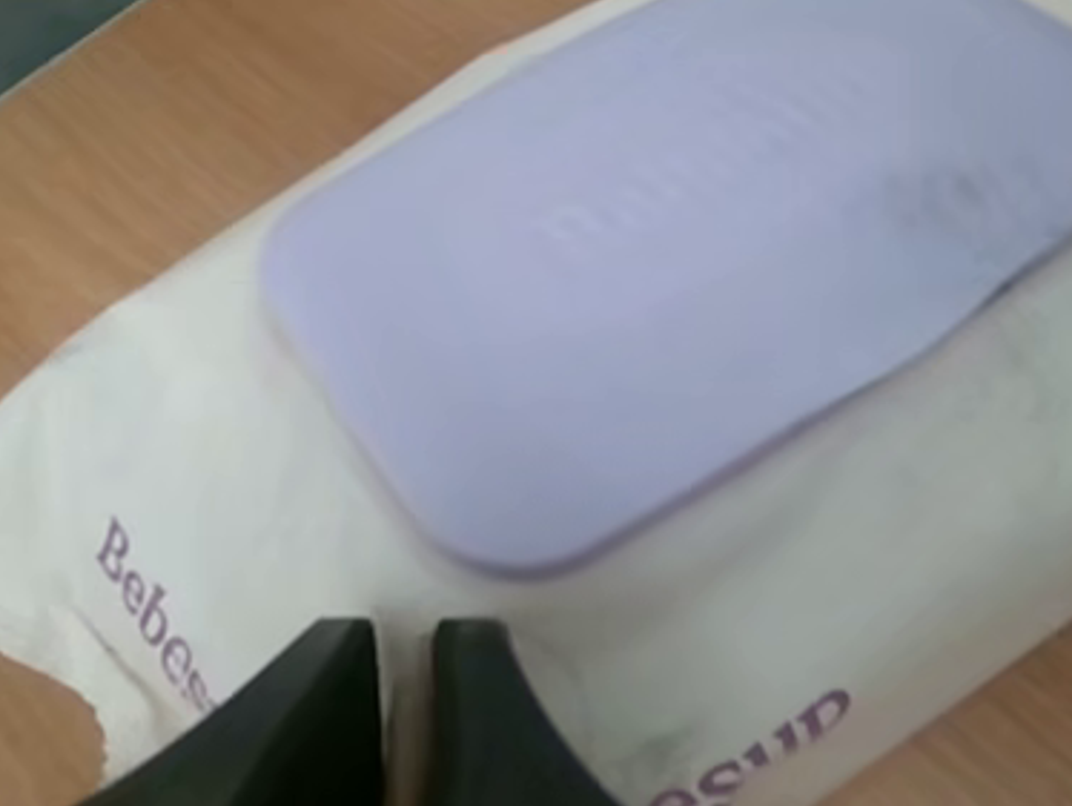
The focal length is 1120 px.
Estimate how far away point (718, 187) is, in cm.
14.3
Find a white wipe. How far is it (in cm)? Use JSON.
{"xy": [141, 526], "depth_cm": 14.7}
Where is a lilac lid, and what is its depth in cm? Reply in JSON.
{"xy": [715, 216], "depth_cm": 14.1}
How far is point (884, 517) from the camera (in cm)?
12.8
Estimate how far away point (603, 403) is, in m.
0.13
